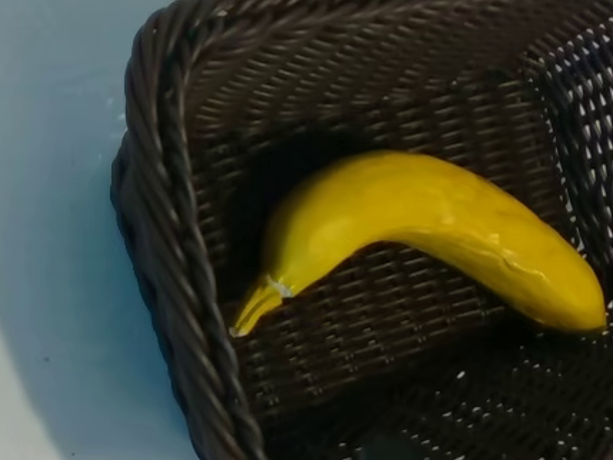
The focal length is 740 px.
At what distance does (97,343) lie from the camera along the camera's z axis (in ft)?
0.61

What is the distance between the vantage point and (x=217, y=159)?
19.6cm

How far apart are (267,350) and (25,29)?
10.3 centimetres

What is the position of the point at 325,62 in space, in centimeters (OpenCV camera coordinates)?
(0.4, -4.1, 18.4)

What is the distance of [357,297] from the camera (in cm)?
21.8

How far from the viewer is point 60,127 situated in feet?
0.60

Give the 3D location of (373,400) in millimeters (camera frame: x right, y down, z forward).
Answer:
(19, 50, 216)

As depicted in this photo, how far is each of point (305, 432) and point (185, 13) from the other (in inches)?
4.61

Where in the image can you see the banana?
(432,220)

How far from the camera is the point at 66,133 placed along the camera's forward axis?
7.24 inches

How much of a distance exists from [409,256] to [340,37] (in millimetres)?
83

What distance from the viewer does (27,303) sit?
176 millimetres

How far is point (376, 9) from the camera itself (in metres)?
0.17

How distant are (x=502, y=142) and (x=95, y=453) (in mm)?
160

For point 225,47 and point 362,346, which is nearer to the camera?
point 225,47

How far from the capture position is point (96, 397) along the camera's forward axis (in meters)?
0.18
